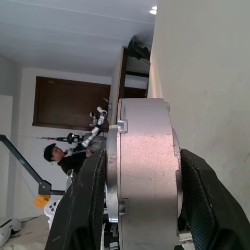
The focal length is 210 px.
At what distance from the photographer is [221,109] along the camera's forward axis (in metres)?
0.26

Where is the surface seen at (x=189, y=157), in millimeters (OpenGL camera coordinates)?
(27, -13, -85)

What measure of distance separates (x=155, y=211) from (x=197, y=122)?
0.871 ft

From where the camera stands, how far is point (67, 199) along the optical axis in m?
0.07

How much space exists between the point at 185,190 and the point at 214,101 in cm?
22.7

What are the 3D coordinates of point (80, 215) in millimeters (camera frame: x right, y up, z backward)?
(-14, -28, -62)

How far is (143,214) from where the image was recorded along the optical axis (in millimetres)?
81

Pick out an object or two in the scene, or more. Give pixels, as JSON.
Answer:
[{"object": "person", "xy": [56, 155]}]

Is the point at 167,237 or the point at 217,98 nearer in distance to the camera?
the point at 167,237

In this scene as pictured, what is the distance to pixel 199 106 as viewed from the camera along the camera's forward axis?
32.2 centimetres

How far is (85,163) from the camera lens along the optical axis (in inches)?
3.16

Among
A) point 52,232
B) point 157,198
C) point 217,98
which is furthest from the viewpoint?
point 217,98

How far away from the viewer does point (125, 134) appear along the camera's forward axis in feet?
0.29

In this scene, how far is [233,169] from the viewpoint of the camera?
0.23 meters

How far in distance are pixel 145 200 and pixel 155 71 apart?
0.58m

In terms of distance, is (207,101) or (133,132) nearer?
(133,132)

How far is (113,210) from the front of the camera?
0.280 feet

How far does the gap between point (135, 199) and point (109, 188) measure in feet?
0.04
